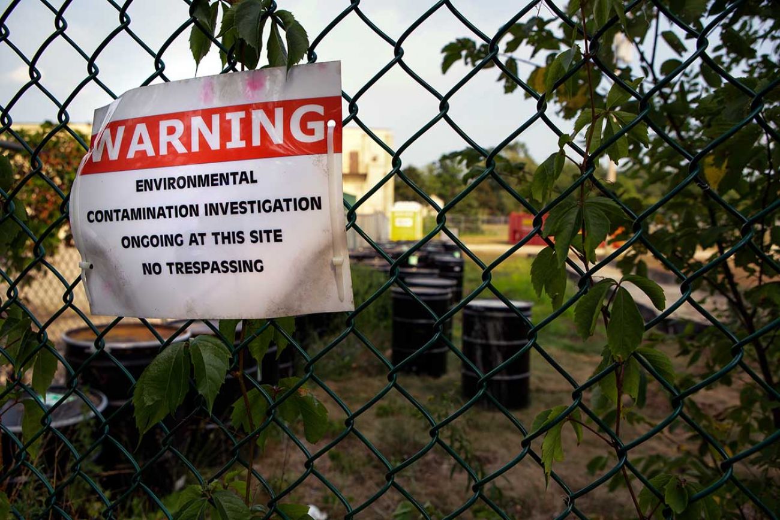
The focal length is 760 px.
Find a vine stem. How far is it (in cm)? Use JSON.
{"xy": [249, 417], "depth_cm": 114.3}
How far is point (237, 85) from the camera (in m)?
1.087
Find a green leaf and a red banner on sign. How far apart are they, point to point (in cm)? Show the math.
Green leaf: at (161, 387), depth ≈ 105.4 cm
Red banner on sign: at (217, 135), depth ≈ 109.5 cm
Difference in the image plane ≈ 35.9 cm
Depth difference = 109.5 - 105.4 = 4.1 cm
Straight-line distance = √(difference in the image plane² + depth difference²) = √(35.9² + 4.1²) = 36.1 cm
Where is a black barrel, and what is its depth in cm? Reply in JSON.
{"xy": [119, 397], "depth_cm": 287.4}
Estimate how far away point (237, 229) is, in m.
1.085
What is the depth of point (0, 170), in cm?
134.4
